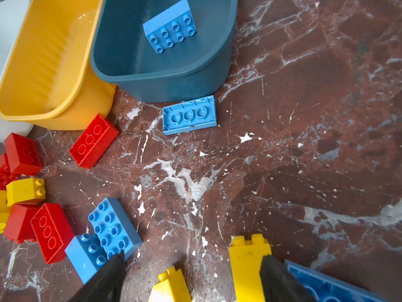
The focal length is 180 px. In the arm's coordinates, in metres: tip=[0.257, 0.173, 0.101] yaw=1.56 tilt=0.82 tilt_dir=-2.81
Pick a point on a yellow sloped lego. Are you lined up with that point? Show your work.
Yellow sloped lego: pixel (169, 294)
Going straight down, the gripper lands at: (219, 241)
Gap right in the picture ≈ -0.038 m
Gap up in the picture ≈ -0.037 m
Picture right, in the arm's axes = (cos(yaw), sin(yaw)) = (cos(1.56), sin(1.56)) = (0.011, 1.000)
Picture up, in the arm's axes = (-sin(yaw), cos(yaw)) = (-1.000, 0.011)
Move = gap right × picture right + gap up × picture up = -0.038 × (0.011, 1.000) + (-0.037) × (-1.000, 0.011) = (0.037, -0.038) m
New position = tip + move = (0.257, 0.173) + (0.037, -0.038) = (0.294, 0.135) m
Length of the move = √(0.037² + (-0.038)²) = 0.053 m
Lined up (within 0.02 m)? 0.053 ≥ 0.02, so no
